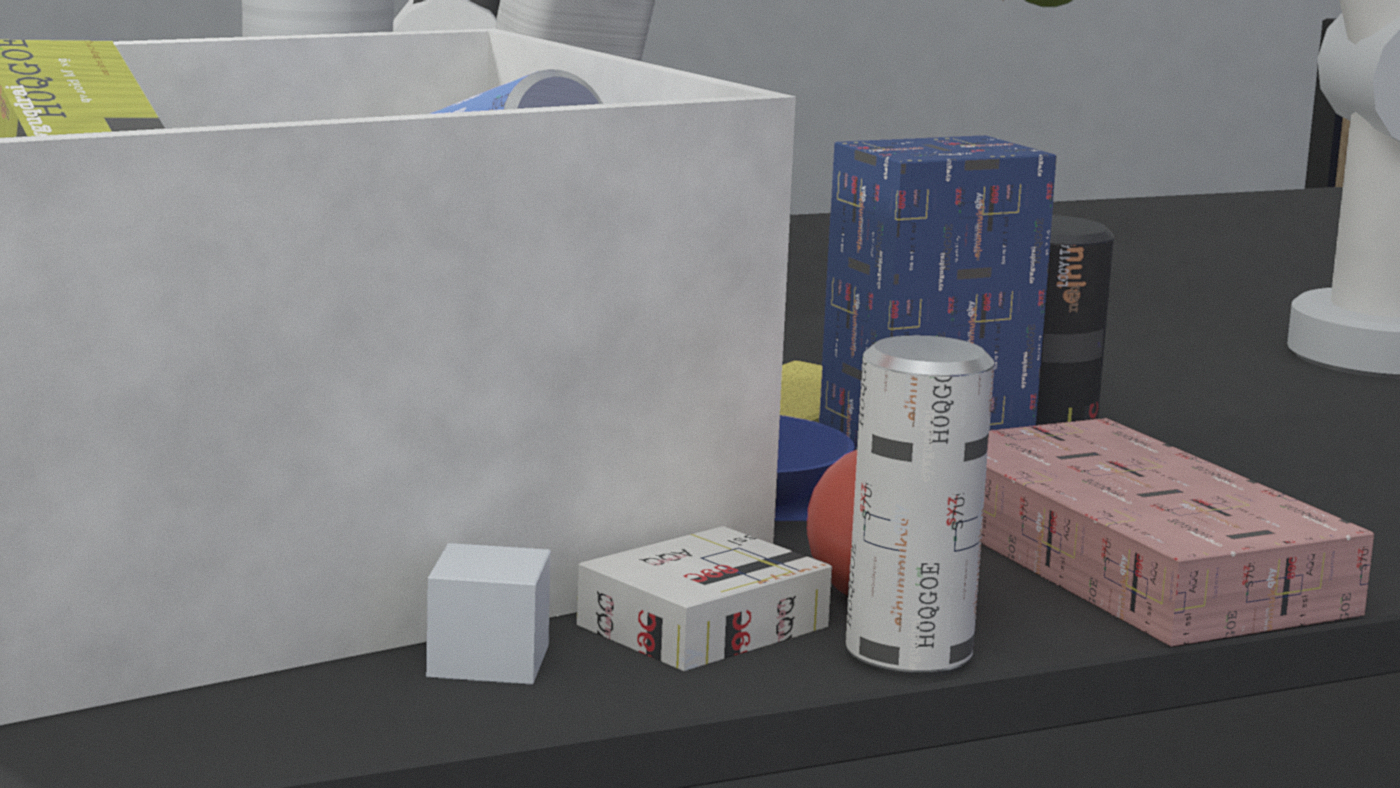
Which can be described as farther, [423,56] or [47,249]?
[423,56]

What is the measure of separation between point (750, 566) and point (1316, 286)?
887 millimetres

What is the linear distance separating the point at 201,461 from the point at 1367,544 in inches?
20.19

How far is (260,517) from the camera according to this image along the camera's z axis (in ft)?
3.11

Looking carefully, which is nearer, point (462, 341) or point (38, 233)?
point (38, 233)

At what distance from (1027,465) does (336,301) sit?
1.222ft

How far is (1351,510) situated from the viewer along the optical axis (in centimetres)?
124.4

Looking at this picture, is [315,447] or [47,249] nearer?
[47,249]

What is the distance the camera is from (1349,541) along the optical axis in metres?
1.07

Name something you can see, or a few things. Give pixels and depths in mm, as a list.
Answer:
- can (919, 504): 968 mm
- block (488, 613): 961 mm

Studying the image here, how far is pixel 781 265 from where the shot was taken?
1.07 m

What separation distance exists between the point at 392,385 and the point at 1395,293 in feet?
2.62

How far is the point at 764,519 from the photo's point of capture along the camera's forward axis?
3.601 feet

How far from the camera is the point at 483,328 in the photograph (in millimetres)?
987

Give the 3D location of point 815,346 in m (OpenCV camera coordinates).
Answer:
(0.074, -0.030, 1.542)

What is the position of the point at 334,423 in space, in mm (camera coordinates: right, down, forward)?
(-145, 12, 957)

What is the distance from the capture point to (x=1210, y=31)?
4390 millimetres

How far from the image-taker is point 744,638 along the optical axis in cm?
100.8
